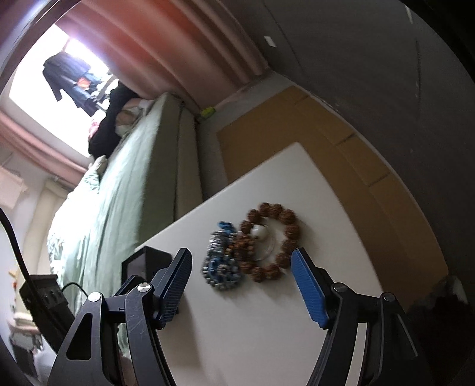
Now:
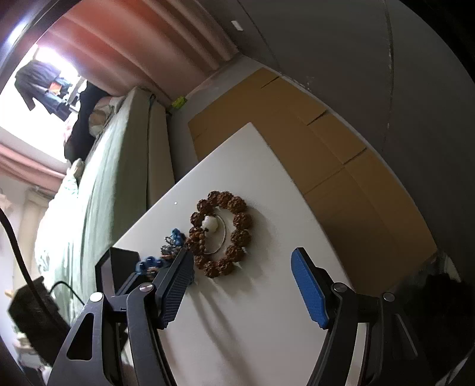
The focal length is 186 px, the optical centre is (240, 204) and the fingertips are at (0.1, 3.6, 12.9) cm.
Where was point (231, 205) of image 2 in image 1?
[284, 217]
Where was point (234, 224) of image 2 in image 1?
[284, 234]
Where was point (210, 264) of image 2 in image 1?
[258, 269]
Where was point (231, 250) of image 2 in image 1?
[282, 257]
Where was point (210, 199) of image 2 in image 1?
[262, 209]
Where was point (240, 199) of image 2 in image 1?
[292, 212]
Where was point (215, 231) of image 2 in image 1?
[263, 240]
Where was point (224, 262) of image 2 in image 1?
[274, 268]
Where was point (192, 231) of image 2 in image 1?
[241, 238]
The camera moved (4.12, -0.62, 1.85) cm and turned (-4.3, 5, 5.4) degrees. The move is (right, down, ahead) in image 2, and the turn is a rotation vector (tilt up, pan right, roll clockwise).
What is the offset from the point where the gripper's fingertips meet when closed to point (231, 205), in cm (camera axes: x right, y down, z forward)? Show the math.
Match in image 1: (284, 217)
Lens distortion: small
With the camera's turn undone = (284, 217) rotated by (4.3, -5, -5.4) degrees = (267, 200)
Shift in x = 267 − 231 = 36 px
Pixels from centre = 267 − 240 = 27 px
Depth = (focal length × move right − pixels from centre × move ahead) ÷ shift = (186 × 4.12 − 27 × 1.85) ÷ 36 = (766.32 − 49.95) ÷ 36 = 716.37 ÷ 36 = 19.9 cm
Right of the camera = (x − centre x) × depth ÷ focal length = (231 − 240) × 19.9 ÷ 186 = -1.0 cm
Down from the camera = (y − centre y) × depth ÷ focal length = (205 − 204) × 19.9 ÷ 186 = 0.1 cm
From the fingertips = (right, down, depth) − fingertips = (-1.0, 0.1, 19.9) − (0.1, 3.6, 12.9) = (-1.1, -3.5, 7.0) cm
Between the fingers? no
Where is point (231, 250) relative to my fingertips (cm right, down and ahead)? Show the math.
Match in image 1: (282, 257)
Lens distortion: small
With the camera's turn undone = (282, 257) rotated by (4.3, -5, -5.4) degrees = (269, 238)
Shift in x = 269 − 231 = 38 px
Pixels from centre = 269 − 240 = 29 px
Depth = (focal length × move right − pixels from centre × move ahead) ÷ shift = (186 × 4.12 − 29 × 1.85) ÷ 38 = (766.32 − 53.65) ÷ 38 = 712.67 ÷ 38 = 18.8 cm
Right of the camera = (x − centre x) × depth ÷ focal length = (231 − 240) × 18.8 ÷ 186 = -0.9 cm
Down from the camera = (y − centre y) × depth ÷ focal length = (250 − 204) × 18.8 ÷ 186 = 4.6 cm
From the fingertips = (right, down, depth) − fingertips = (-0.9, 4.6, 18.8) − (0.1, 3.6, 12.9) = (-1.0, 1.0, 5.9) cm
Between the fingers? no
